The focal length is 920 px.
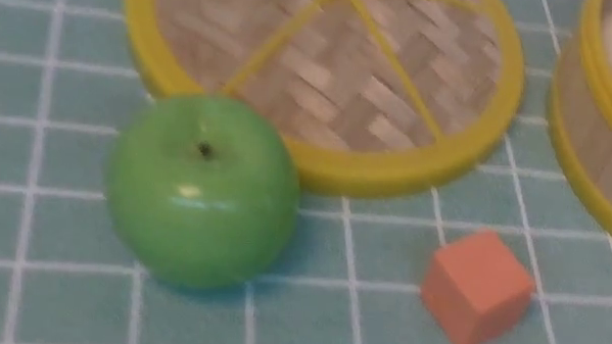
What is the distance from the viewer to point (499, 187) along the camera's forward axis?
0.49 m

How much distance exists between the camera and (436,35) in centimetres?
52.1

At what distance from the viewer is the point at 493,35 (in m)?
0.54

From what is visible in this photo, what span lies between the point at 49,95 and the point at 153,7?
71 millimetres

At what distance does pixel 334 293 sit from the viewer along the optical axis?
0.43 m

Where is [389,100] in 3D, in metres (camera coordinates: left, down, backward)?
(-0.044, -0.038, -0.483)

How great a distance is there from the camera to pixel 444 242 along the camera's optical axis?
460mm

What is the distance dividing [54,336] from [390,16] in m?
0.25

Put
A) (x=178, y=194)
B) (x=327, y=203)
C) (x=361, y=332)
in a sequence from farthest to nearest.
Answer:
(x=327, y=203)
(x=361, y=332)
(x=178, y=194)

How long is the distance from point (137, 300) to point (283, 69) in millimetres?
142

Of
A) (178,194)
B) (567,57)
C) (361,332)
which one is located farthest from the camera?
(567,57)

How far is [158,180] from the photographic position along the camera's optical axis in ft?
1.23

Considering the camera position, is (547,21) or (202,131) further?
(547,21)

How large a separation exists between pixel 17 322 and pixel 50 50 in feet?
0.53

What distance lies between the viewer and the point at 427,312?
16.95 inches

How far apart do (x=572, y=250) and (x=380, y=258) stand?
0.11 metres

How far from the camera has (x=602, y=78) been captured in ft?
1.53

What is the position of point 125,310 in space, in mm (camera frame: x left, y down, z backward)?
(77, 60, -408)

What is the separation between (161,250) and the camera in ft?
1.24

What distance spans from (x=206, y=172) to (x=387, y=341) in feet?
0.38

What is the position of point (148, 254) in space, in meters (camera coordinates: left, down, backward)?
(0.063, 0.034, -0.385)

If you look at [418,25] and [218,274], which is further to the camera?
[418,25]

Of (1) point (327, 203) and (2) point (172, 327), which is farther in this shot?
(1) point (327, 203)
